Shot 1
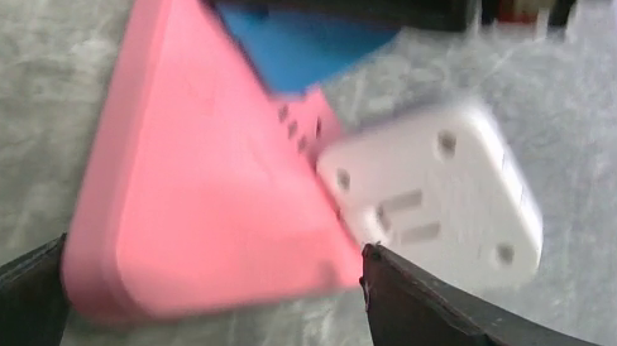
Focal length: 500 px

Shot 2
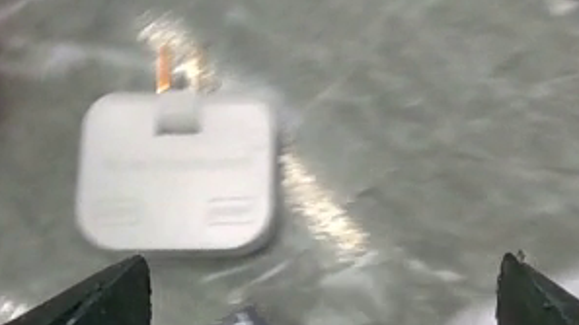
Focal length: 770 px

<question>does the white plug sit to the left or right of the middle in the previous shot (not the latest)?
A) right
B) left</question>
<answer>A</answer>
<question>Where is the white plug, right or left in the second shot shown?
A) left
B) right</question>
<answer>A</answer>
